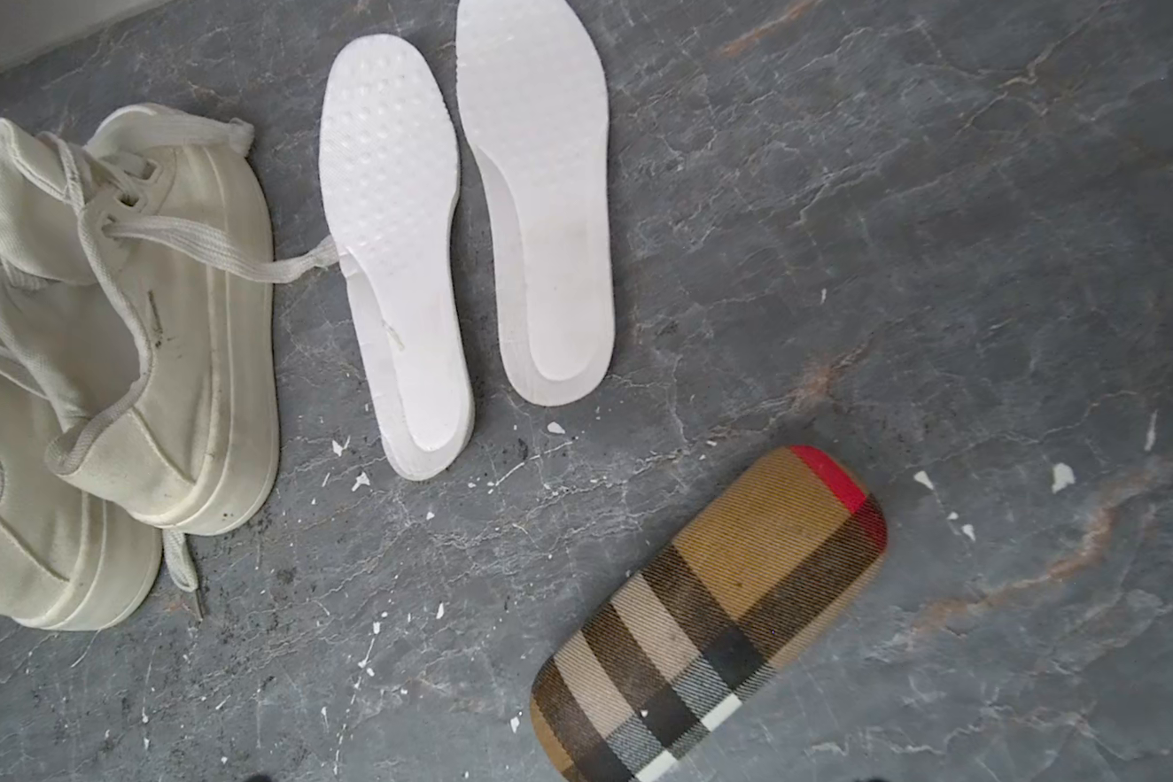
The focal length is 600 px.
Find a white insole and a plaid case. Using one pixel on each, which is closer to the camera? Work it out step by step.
White insole: at (532, 78), depth ≈ 32.3 cm
Plaid case: at (709, 621), depth ≈ 22.3 cm
Comparison: 22.3 < 32.3
Closer to the camera: plaid case
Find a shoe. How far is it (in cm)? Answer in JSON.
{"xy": [35, 554], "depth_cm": 29.8}
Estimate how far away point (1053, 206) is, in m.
0.25
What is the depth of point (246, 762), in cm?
31.3
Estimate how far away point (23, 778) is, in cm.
35.4
